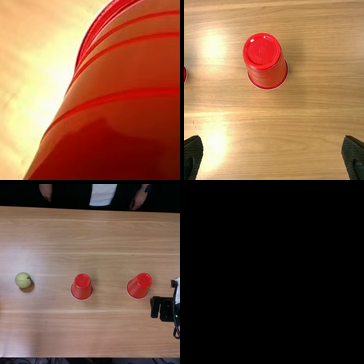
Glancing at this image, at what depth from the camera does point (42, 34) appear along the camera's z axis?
26.8cm

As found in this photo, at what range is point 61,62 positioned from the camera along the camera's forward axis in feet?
0.880

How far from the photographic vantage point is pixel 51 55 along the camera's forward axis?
0.884 ft

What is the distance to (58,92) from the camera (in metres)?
0.273

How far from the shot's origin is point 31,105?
280 millimetres

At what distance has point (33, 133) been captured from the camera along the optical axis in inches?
11.16

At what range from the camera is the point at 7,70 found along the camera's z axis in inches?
10.99

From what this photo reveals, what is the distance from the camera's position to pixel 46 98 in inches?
10.86
